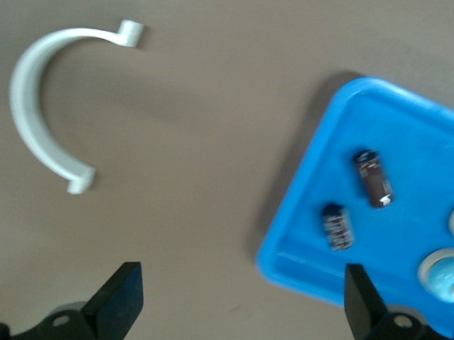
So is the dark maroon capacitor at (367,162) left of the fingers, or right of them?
right

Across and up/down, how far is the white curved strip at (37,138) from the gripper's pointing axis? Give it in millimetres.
233mm left / 58mm up

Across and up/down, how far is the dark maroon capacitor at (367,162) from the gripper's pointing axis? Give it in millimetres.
118mm right / 34mm up

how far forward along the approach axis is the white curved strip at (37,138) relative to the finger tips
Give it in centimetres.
about 20.6cm

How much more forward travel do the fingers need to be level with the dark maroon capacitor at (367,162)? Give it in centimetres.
about 20.3cm

